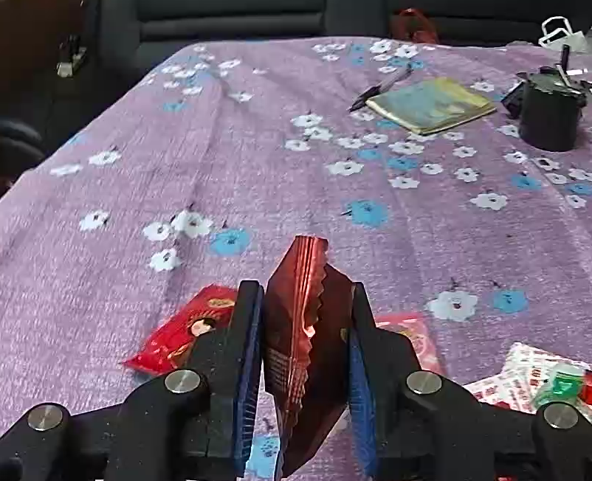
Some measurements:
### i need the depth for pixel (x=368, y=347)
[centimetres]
roughly 9 cm

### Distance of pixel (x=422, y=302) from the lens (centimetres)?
roughly 23 cm

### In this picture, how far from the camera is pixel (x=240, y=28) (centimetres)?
roughly 129 cm

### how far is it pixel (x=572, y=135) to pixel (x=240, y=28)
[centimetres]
roughly 118 cm

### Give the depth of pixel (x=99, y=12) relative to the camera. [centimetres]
roughly 131 cm

